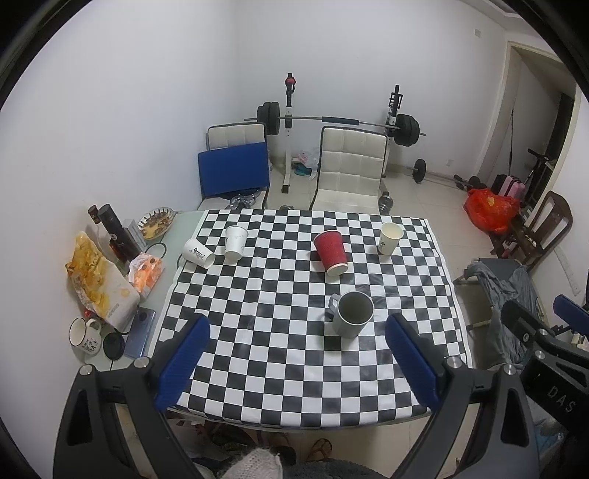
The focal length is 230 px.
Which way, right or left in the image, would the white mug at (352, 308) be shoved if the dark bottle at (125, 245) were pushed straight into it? right
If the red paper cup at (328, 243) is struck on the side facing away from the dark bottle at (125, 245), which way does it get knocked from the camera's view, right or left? left
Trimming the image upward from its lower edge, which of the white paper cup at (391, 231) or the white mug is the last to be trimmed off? the white paper cup
